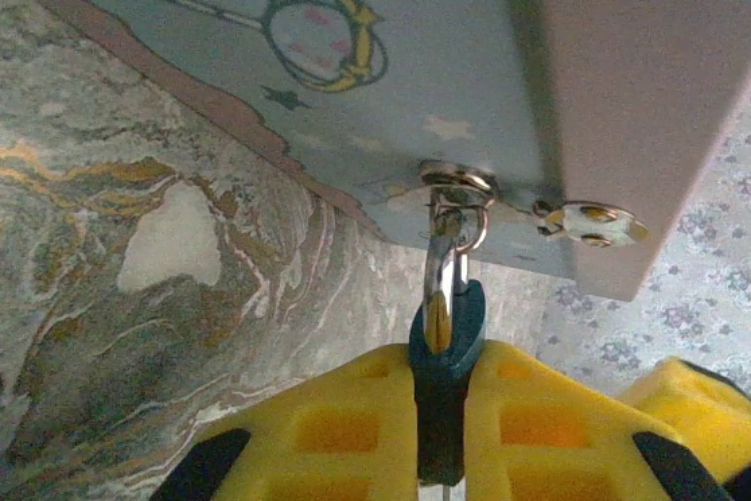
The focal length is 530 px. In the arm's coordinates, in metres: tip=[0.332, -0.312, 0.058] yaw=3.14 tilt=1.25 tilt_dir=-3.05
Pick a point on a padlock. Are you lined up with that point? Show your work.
Padlock: pixel (446, 326)
Where the gripper would land if it went straight down: (242, 330)
Gap right in the image ≈ -0.006 m (measured in the arm's xy plane; from this camera angle, the point appears right of the landing spot)
Gap up in the image ≈ 0.015 m
Image right, in the arm's axes = (cos(yaw), sin(yaw)) = (cos(3.14), sin(3.14)) = (-1.000, 0.002)
Image up, in the arm's axes = (-sin(yaw), cos(yaw)) = (-0.002, -1.000)
Move = gap right * image right + gap up * image up = -0.006 * (-1.000, 0.002) + 0.015 * (-0.002, -1.000) = (0.006, -0.015) m
Target = tip + move = (0.332, -0.312) + (0.006, -0.015) = (0.338, -0.327) m
Length of the move = sqrt(0.006^2 + (-0.015)^2) = 0.016 m
Lined up (within 0.02 m)? 0.016 < 0.02, so yes
